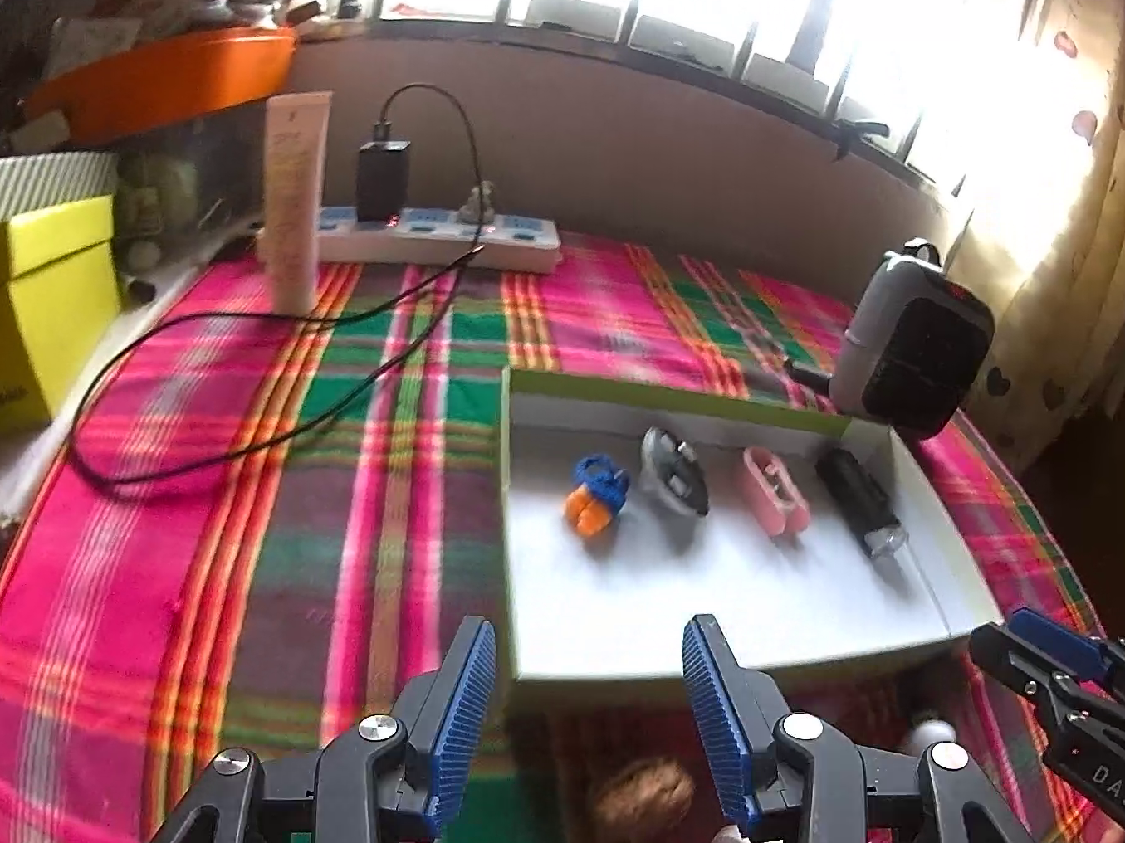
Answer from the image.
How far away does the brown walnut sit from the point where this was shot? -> 0.124 m
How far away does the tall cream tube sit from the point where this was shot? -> 0.226 m
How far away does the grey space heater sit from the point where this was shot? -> 0.290 m
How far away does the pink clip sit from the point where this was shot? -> 0.247 m
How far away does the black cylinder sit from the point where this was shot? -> 0.256 m
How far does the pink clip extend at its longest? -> 0.050 m
